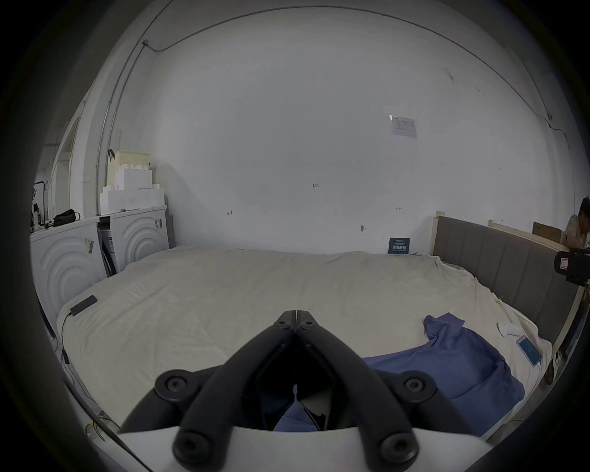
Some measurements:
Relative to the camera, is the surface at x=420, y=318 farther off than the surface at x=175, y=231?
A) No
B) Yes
A)
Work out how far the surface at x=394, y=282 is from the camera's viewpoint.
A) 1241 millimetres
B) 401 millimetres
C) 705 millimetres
C)
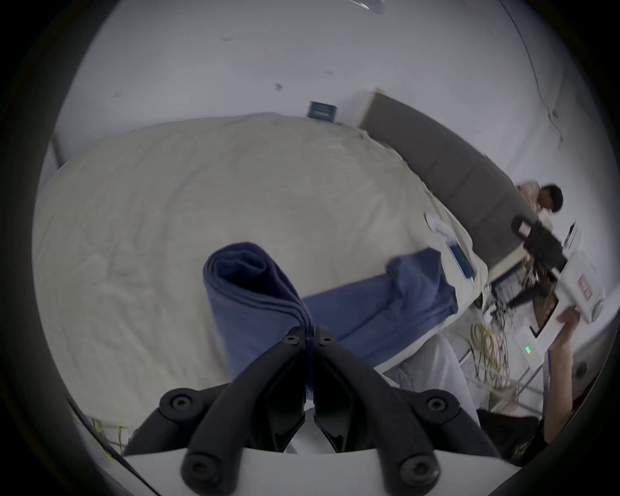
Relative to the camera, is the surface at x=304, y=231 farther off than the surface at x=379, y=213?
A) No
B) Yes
A)
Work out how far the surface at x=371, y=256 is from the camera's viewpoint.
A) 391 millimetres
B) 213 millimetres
A)
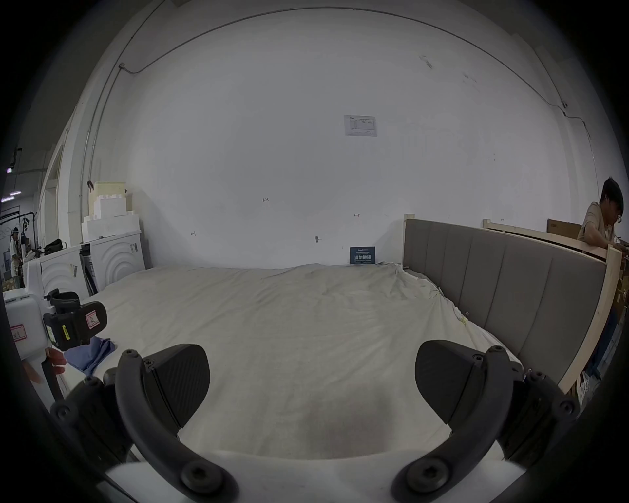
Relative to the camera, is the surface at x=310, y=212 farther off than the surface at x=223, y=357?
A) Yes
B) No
A)
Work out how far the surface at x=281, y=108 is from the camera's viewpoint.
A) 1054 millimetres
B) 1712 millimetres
A)
